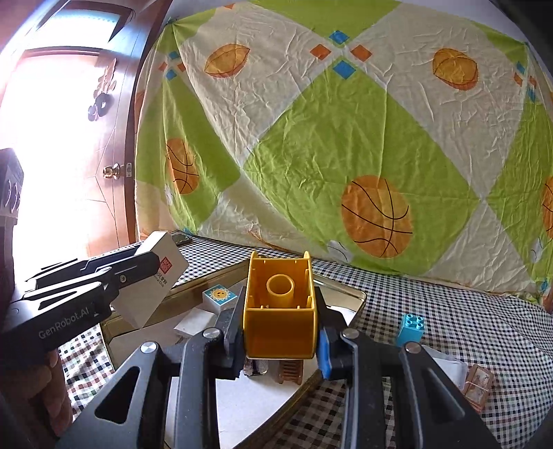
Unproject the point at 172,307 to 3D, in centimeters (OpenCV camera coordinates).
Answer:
(-13.9, 9.1, 24.2)

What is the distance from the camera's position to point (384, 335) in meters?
0.248

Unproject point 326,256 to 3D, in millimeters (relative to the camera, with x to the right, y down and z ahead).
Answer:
(107, 43, 472)

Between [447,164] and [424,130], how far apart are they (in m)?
0.079

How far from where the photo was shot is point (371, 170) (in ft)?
1.182

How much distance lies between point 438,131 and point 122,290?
516 mm

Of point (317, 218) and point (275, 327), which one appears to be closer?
point (275, 327)

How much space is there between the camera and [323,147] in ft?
1.252

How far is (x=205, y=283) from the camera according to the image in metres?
0.281

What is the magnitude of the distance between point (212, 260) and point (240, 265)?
149 millimetres

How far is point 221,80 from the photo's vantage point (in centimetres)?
41.3

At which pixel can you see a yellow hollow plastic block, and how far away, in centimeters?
(279, 311), 8.5 centimeters

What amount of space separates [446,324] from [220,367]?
1.198 ft

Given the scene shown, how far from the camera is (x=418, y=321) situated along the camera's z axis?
21.6 cm

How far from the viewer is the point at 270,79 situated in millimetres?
376

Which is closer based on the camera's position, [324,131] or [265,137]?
[324,131]

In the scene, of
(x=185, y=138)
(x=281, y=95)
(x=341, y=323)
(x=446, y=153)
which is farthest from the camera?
(x=185, y=138)

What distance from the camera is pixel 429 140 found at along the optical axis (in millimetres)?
299
